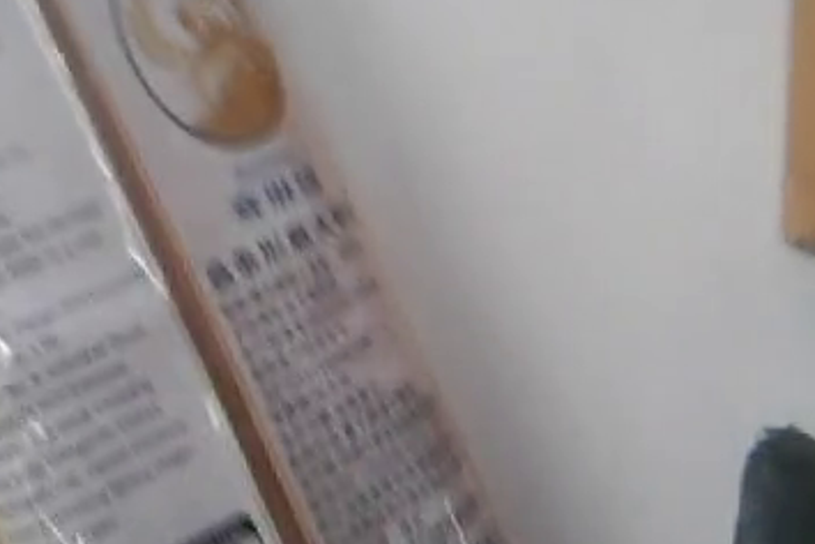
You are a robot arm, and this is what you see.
how far forward must the claw go to be level with the long noodle packet near (123, 280)
Measure in cm.
Answer:
8.4 cm
Say whether the arm needs to shift left or right to align with the long noodle packet near (123, 280).
Answer:
Left
